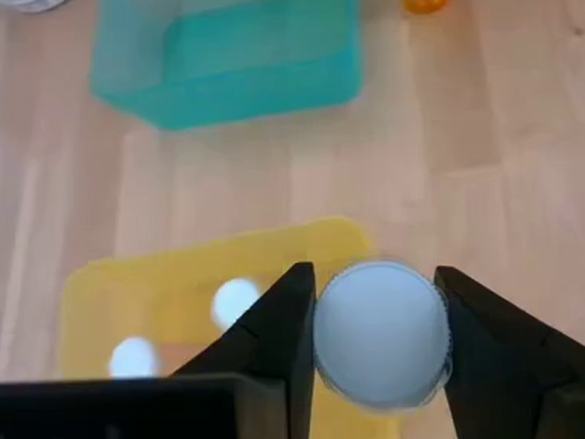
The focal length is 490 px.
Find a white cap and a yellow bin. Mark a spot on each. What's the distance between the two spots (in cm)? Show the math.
White cap: at (376, 331), depth: about 9.3 cm
Yellow bin: at (149, 319), depth: about 34.4 cm
Difference across the image: about 14.8 cm
Depth difference = 34.4 - 9.3 = 25.1 cm
Distance = sqrt(difference across the image^2 + depth difference^2) = sqrt(14.8^2 + 25.1^2) = 29.1 cm
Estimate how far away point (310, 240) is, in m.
0.28
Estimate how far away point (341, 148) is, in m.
0.35
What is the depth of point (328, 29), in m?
0.38
